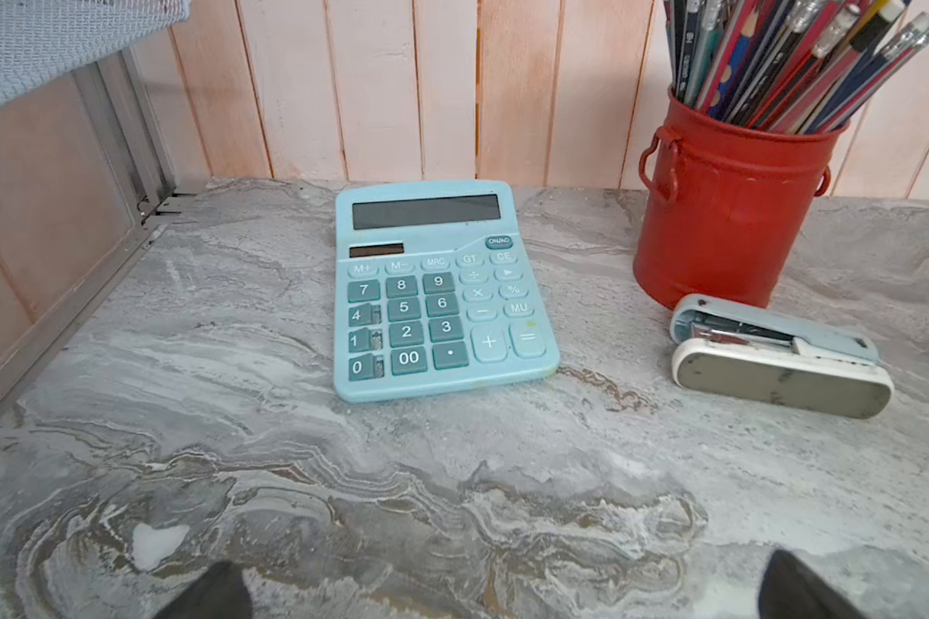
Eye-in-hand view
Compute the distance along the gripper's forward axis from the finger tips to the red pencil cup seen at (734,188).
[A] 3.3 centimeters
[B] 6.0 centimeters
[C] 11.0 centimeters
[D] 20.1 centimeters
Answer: D
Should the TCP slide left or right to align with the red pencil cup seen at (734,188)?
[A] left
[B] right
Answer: B
